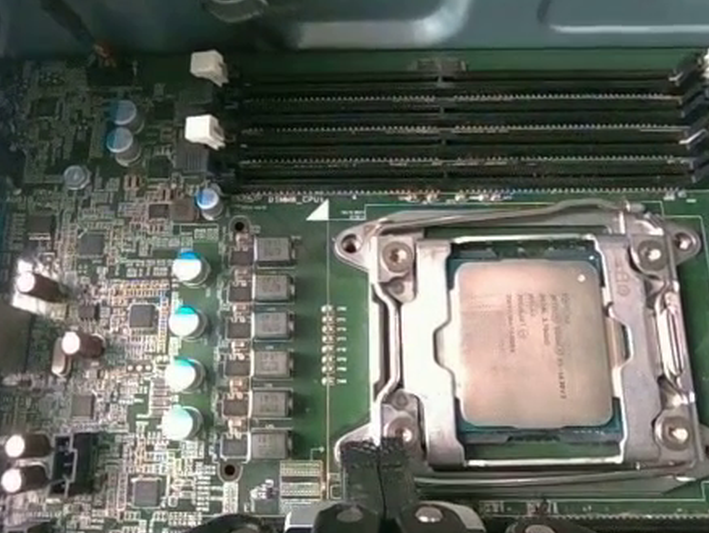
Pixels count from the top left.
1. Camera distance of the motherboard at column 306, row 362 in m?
0.174 meters
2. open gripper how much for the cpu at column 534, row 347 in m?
0.045 meters
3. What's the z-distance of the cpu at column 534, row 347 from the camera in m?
0.166 meters
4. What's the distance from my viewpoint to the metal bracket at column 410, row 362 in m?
0.168 meters
